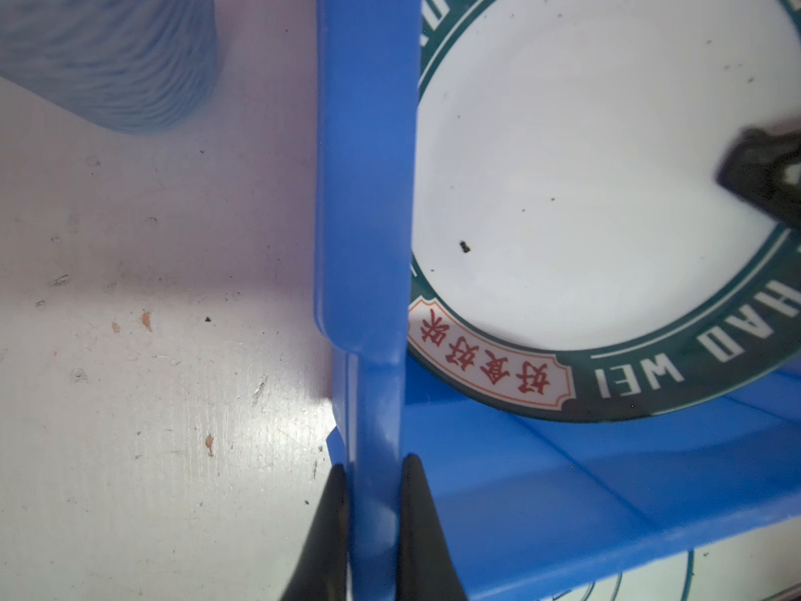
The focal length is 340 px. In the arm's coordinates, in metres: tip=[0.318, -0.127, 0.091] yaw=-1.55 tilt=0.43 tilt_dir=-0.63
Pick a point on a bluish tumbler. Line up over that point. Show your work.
Bluish tumbler: at (120, 59)
Where the gripper would land: (348, 490)
Error right in the picture ≈ -0.051 m
Error up in the picture ≈ 0.104 m
Picture right, in the arm's axes = (cos(yaw), sin(yaw)) = (cos(-1.55), sin(-1.55)) = (0.021, -1.000)
Picture up, in the arm's axes = (-sin(yaw), cos(yaw)) = (1.000, 0.021)
Move = error right × picture right + error up × picture up = -0.051 × (0.021, -1.000) + 0.104 × (1.000, 0.021) = (0.103, 0.053) m
New position = tip + move = (0.318, -0.127) + (0.103, 0.053) = (0.421, -0.074) m
Length of the move = √(0.103² + 0.053²) = 0.116 m
Lined up before the move (within 0.02 m)? 0.116 ≥ 0.02, so no
